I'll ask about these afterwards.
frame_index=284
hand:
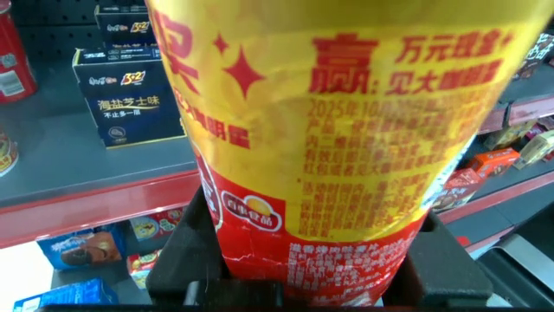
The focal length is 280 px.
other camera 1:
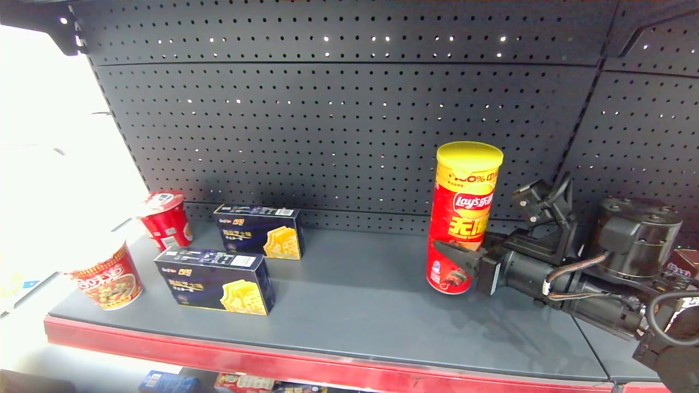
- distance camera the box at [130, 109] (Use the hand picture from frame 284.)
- about 304 mm
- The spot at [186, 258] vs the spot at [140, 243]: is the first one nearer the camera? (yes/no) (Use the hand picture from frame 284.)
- yes
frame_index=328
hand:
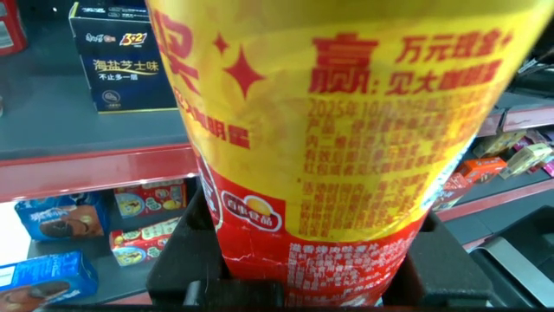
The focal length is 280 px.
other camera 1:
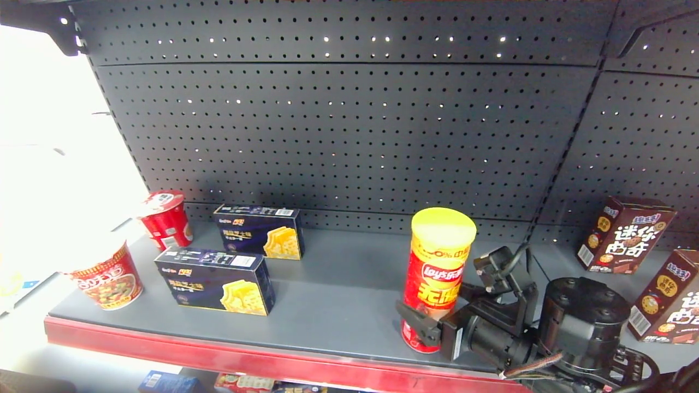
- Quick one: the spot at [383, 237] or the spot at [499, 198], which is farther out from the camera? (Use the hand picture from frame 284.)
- the spot at [499, 198]
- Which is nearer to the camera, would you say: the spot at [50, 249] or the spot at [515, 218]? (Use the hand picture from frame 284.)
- the spot at [50, 249]
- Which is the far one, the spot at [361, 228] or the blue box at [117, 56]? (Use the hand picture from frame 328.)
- the blue box at [117, 56]
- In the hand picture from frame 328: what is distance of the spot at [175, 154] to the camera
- about 305 mm
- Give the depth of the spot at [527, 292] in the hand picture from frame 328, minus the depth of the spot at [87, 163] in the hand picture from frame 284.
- 91 mm
